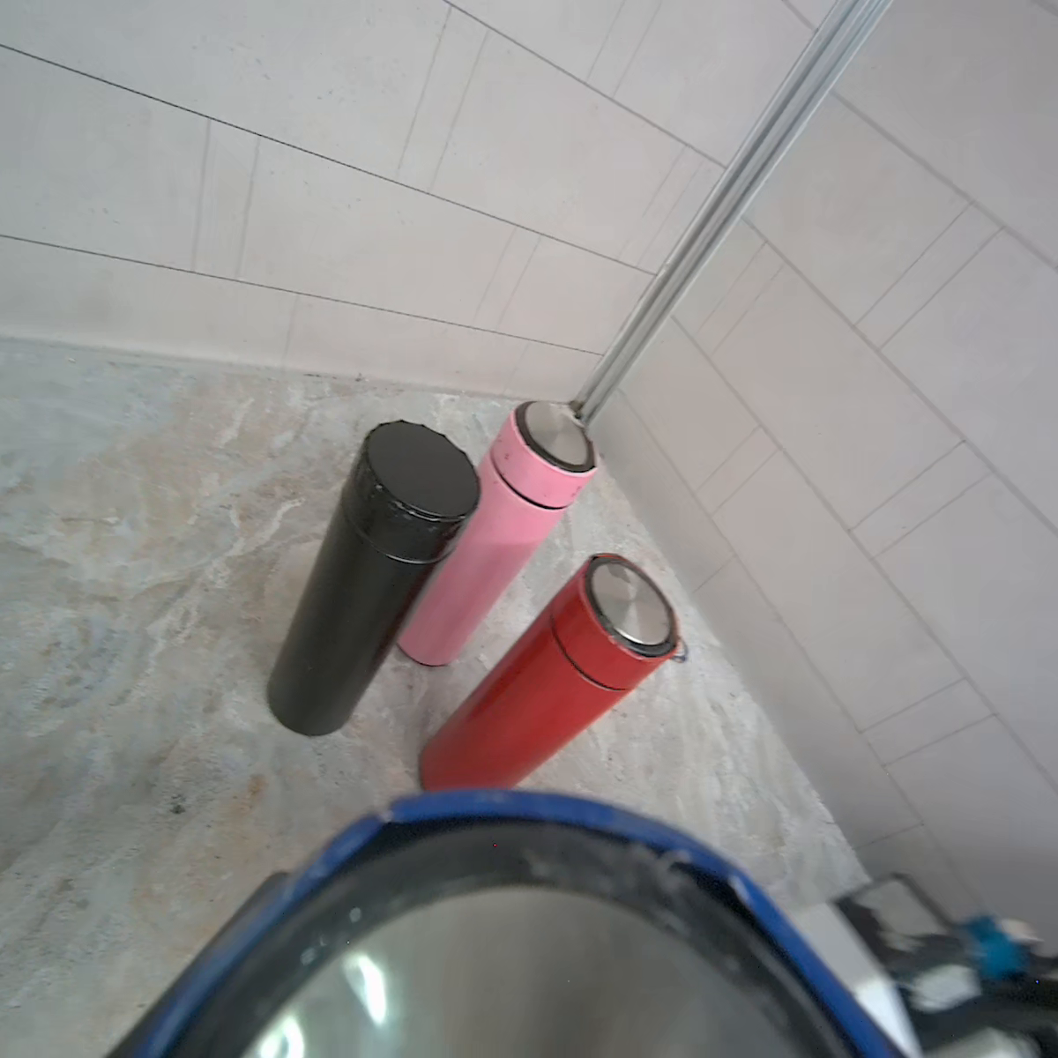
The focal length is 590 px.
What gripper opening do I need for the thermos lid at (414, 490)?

0.057 metres

